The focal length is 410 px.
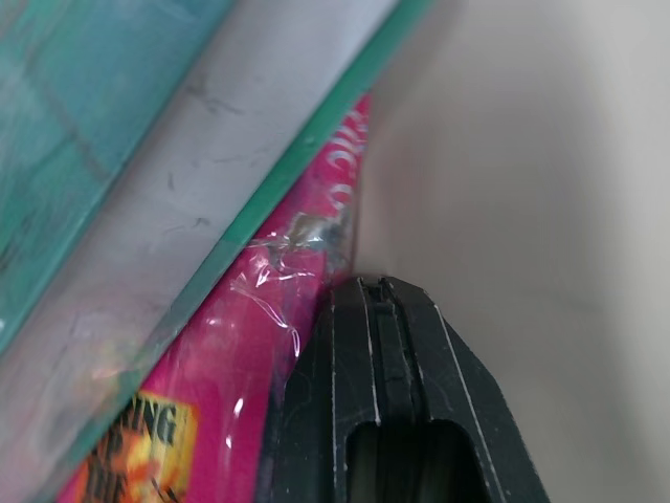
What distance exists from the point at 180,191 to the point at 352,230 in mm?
47

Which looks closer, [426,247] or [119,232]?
[119,232]

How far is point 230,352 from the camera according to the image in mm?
81

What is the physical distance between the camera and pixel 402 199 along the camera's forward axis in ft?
0.32

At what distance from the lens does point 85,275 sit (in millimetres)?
68

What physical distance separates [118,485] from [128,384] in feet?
0.07

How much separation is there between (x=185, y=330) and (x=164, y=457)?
26mm

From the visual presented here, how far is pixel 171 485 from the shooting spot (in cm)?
8.1

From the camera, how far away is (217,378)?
81 mm

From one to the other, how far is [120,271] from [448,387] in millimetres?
57

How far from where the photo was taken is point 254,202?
0.243 ft

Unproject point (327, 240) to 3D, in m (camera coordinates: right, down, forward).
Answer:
(-0.001, -0.002, 0.086)

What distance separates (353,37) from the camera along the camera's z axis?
0.200 feet

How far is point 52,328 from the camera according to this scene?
7.2cm

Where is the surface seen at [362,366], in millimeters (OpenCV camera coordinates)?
(5, 17, 63)

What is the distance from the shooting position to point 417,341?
6.7 centimetres

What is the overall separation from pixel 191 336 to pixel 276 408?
22 mm

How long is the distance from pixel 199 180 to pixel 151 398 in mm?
47

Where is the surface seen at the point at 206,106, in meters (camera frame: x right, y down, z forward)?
(-0.018, -0.022, 0.061)

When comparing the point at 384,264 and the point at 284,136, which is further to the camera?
the point at 384,264
